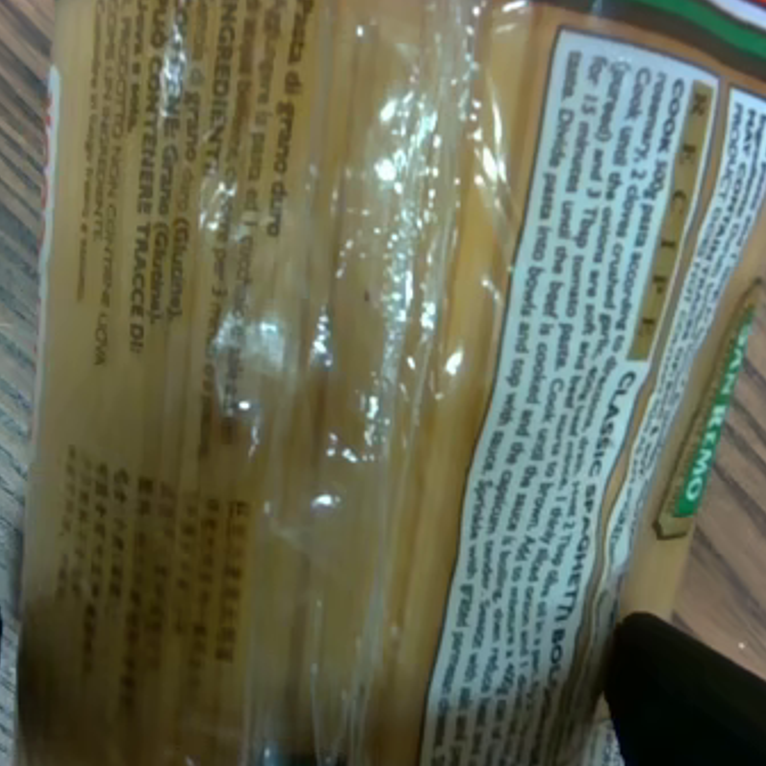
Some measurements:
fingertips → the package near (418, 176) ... 6.1 centimetres.
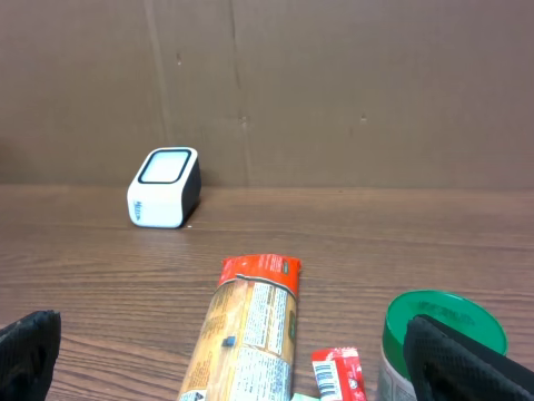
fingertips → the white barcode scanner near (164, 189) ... 44.4 centimetres.
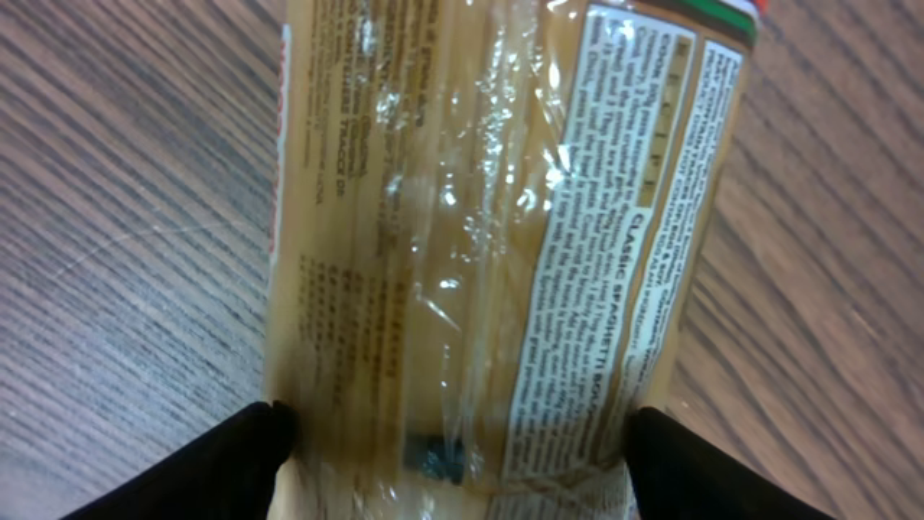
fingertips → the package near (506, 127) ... 6.0 centimetres.
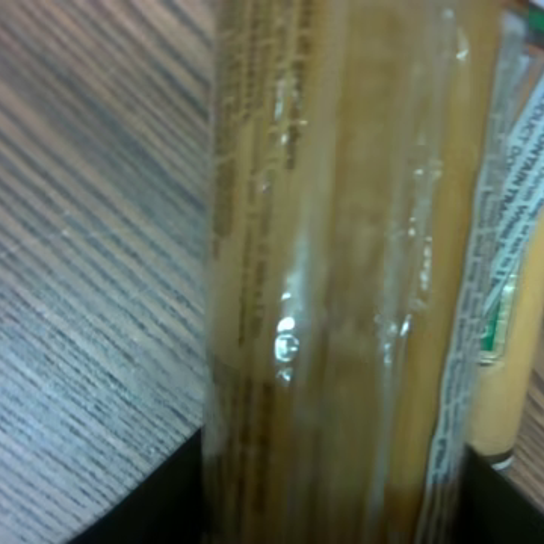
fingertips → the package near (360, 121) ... 6.2 centimetres.
